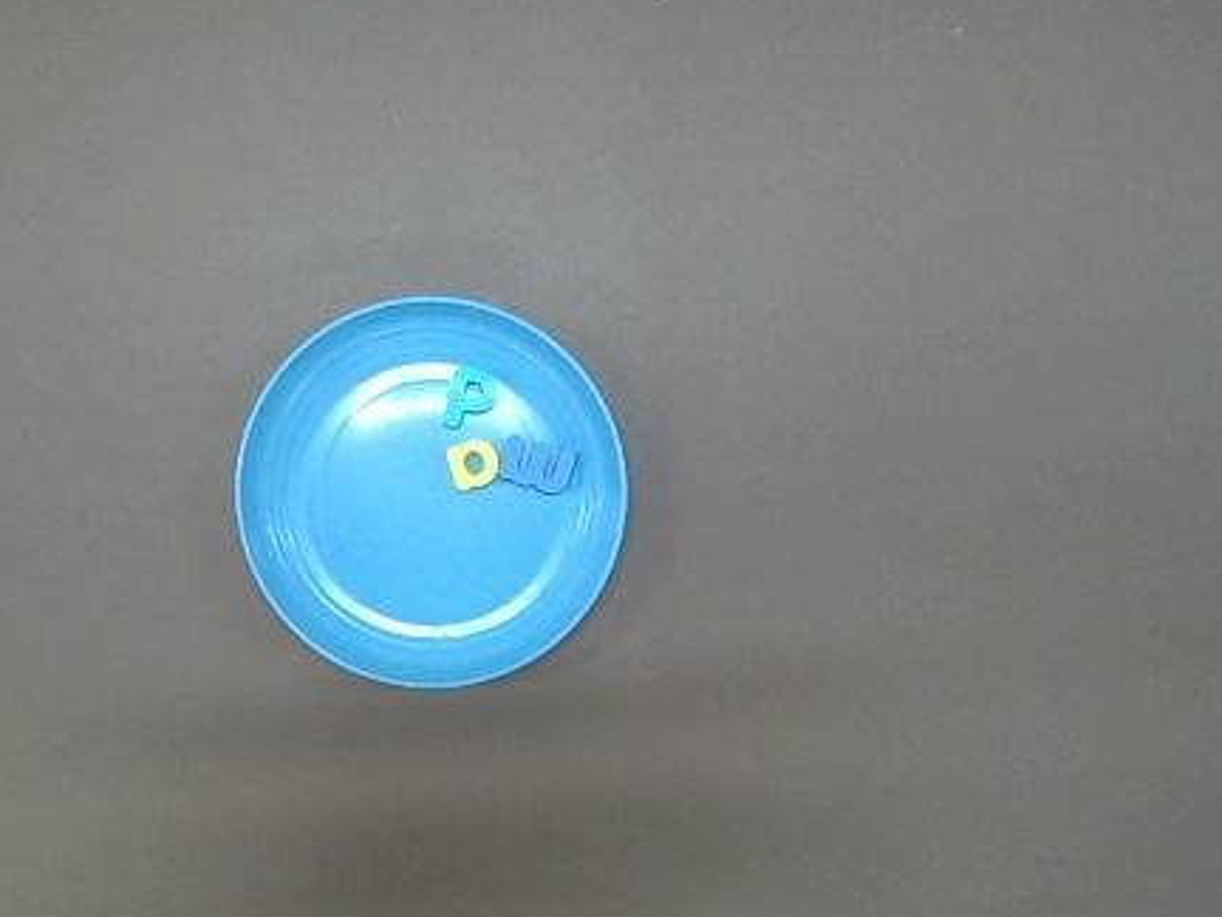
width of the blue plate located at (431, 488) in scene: 198 millimeters
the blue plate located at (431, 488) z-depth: 569 millimeters
